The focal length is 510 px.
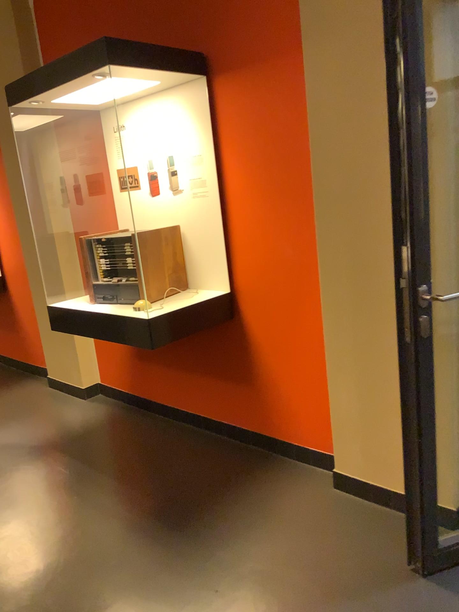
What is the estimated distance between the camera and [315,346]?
246 cm

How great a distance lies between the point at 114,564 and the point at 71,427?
1447 millimetres

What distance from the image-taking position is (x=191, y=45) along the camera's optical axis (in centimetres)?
256

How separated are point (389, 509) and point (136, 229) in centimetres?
185

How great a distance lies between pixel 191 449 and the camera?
2939 millimetres

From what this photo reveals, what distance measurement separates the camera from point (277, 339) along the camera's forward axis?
2609 mm

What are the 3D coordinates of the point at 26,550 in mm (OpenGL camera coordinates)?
(-874, -1084, -2195)

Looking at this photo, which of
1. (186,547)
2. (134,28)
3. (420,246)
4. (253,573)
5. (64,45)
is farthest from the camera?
(64,45)

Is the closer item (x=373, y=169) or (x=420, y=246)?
(x=420, y=246)

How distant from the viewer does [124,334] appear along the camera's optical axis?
246cm

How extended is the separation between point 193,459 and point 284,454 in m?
0.51

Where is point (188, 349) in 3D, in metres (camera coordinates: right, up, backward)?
(-0.24, -0.30, -3.08)

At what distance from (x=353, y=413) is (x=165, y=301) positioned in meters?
1.06

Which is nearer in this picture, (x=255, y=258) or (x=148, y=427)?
(x=255, y=258)

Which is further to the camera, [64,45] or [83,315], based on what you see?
[64,45]

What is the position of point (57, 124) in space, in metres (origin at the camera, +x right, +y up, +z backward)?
(-1.20, 1.23, -3.56)

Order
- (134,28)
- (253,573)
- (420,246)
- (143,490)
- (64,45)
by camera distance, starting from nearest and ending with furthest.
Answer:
1. (420,246)
2. (253,573)
3. (143,490)
4. (134,28)
5. (64,45)

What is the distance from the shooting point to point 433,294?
194 centimetres

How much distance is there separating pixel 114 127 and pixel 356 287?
1.82 meters

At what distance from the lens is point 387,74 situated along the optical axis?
150 centimetres

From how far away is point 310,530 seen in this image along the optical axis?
2.14 m

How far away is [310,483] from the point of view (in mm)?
2482

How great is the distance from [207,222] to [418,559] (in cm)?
179
